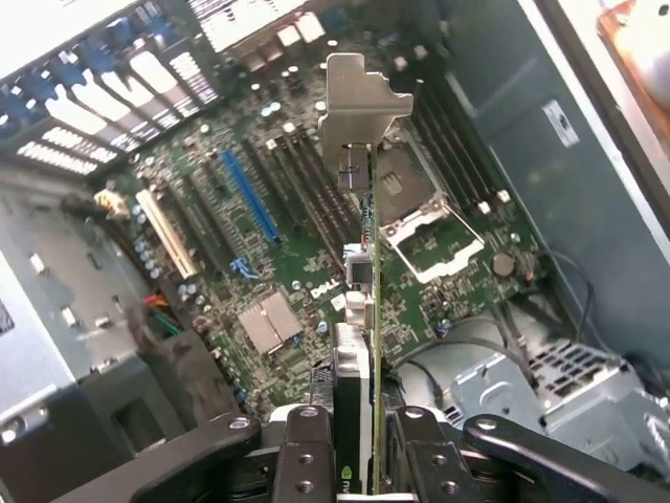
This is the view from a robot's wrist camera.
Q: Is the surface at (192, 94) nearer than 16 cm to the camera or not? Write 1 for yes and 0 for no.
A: 0
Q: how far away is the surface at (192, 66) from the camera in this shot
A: Close to 29.8 cm.
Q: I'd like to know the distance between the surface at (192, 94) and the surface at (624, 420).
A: Looks like 41.3 cm.
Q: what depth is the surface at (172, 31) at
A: Roughly 26.4 cm from the viewpoint.
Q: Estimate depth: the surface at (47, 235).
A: Approximately 27.9 cm.
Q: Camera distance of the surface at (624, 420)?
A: Somewhere near 29.2 cm.
